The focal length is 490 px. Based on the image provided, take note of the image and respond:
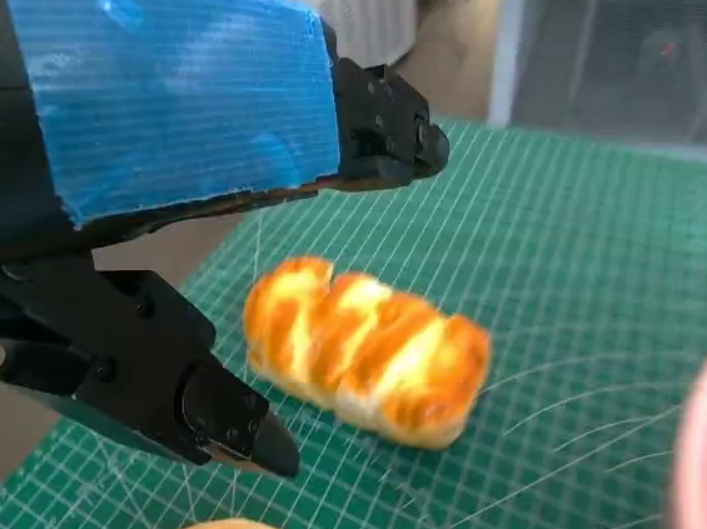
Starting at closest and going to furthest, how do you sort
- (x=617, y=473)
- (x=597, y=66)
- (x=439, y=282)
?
1. (x=617, y=473)
2. (x=439, y=282)
3. (x=597, y=66)

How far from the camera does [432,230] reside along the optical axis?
29.3 centimetres

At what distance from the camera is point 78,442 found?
0.736ft

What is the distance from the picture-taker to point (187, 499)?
0.201 metres

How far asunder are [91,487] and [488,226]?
0.790 ft

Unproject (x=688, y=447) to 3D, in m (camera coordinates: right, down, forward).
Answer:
(0.069, 0.038, 0.101)

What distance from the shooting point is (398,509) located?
0.624ft

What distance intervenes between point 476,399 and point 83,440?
182mm

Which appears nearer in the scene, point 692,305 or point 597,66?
point 692,305

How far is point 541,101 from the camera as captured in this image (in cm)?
108.8

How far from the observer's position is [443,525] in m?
0.185

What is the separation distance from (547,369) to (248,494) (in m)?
0.142

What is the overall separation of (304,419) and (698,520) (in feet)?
0.506

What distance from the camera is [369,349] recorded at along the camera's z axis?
19.8 cm

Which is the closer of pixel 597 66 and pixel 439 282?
pixel 439 282

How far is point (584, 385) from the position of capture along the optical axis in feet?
0.712

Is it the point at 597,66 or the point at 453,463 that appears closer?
the point at 453,463

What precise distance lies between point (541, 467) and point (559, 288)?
9.5 cm

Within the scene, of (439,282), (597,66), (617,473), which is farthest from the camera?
(597,66)

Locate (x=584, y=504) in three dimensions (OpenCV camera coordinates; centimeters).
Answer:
(8.7, 9.1, 18.5)

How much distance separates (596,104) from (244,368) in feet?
3.550

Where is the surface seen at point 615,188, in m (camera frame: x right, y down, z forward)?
(0.158, -0.046, 0.299)

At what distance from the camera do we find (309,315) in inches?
8.41
